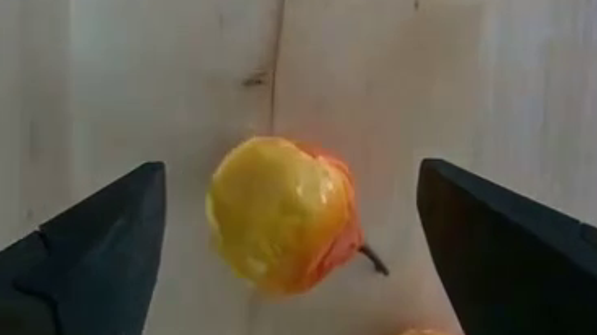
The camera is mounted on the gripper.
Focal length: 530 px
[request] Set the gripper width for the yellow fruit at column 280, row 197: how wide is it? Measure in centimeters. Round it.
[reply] Somewhere near 3 cm.
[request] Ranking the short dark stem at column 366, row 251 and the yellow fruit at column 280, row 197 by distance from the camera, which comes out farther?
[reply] The more distant is the short dark stem.
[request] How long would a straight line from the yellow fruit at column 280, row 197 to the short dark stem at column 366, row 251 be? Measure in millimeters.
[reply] It comes to 38 mm.
